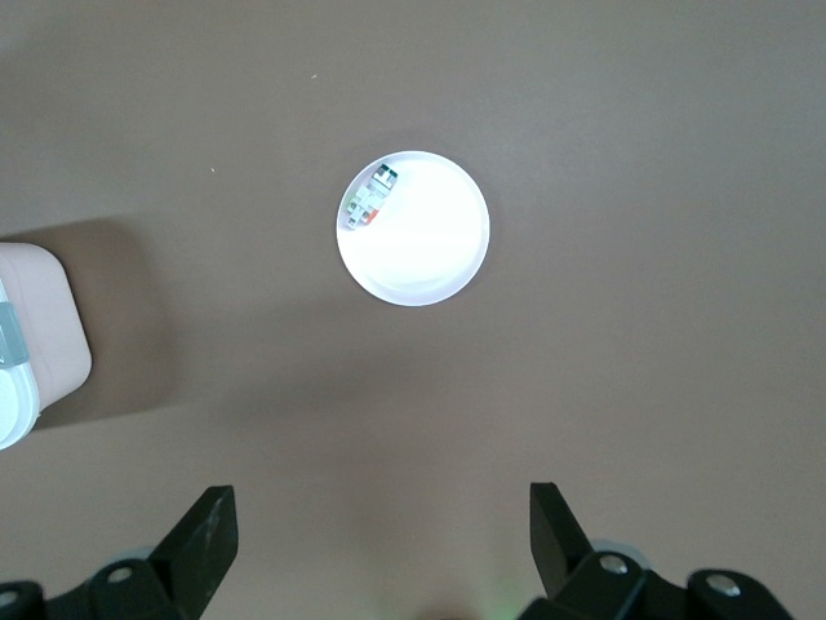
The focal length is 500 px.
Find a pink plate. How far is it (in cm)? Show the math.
Position in the image: (426, 247)
Opposite edges: (413, 151), (413, 306)
Span in pixels = 306 − 151 = 155 px
True span ≈ 18.7 cm
Depth = focal length × true span / span in pixels = 500 × 18.7 / 155 = 60.3 cm
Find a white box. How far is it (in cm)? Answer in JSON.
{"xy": [32, 336], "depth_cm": 53.9}
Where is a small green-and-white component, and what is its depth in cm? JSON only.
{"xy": [376, 194], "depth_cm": 58.1}
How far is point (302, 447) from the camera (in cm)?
67.7
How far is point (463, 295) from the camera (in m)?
0.634
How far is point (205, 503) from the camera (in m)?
0.138
